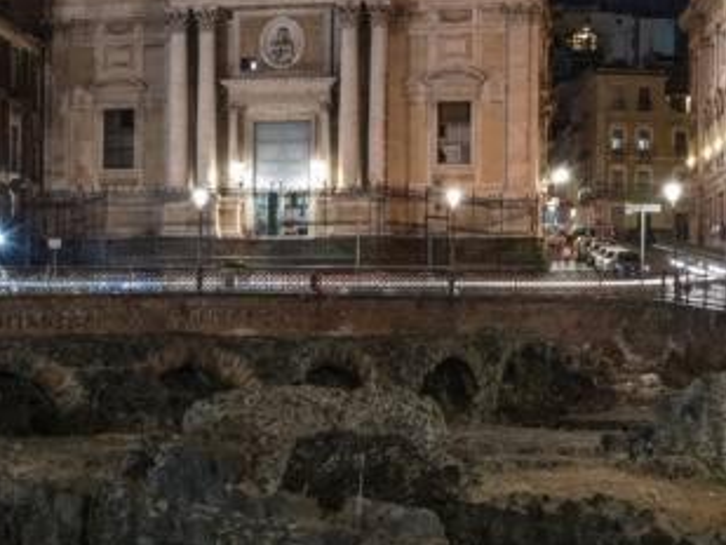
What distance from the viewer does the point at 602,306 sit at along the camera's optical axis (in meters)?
39.7

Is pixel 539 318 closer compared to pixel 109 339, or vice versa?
pixel 109 339

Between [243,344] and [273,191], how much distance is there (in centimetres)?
3133

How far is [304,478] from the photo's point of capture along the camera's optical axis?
16.6 m

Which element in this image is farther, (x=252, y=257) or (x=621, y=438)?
(x=252, y=257)

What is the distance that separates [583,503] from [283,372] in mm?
17256

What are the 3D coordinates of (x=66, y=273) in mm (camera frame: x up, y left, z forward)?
(-32, 8624, 43571)

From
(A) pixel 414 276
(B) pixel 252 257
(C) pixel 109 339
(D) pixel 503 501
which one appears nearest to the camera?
(D) pixel 503 501

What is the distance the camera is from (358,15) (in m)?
62.3

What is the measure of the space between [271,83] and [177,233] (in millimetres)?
7373

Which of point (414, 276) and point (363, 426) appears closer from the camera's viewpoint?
point (363, 426)

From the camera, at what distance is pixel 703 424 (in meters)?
19.1

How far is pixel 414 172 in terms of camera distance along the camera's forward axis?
6418 cm

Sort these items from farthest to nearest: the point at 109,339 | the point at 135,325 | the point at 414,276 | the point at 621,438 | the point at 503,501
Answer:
1. the point at 414,276
2. the point at 135,325
3. the point at 109,339
4. the point at 621,438
5. the point at 503,501

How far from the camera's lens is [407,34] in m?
64.3

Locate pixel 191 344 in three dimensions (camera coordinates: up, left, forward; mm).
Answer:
(-1476, 3536, 30967)

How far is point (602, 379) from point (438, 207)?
2873 centimetres

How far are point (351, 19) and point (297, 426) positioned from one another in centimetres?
4701

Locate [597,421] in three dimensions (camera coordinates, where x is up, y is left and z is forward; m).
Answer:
(-2.60, -4.07, 26.76)

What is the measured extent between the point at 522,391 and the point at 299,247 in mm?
25137

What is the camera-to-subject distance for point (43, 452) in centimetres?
1892

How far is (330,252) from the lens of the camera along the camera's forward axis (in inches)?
2340

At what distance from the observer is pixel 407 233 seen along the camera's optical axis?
2436 inches
